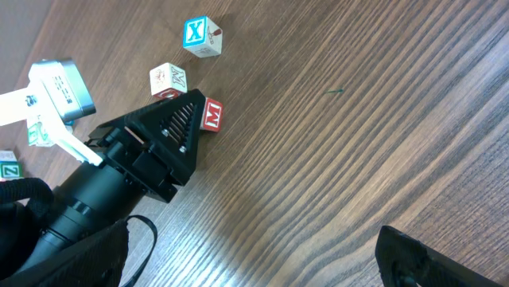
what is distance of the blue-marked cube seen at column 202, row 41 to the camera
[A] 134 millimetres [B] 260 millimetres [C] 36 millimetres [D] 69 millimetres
[B] 260 millimetres
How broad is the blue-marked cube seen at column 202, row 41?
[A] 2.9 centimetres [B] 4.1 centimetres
[B] 4.1 centimetres
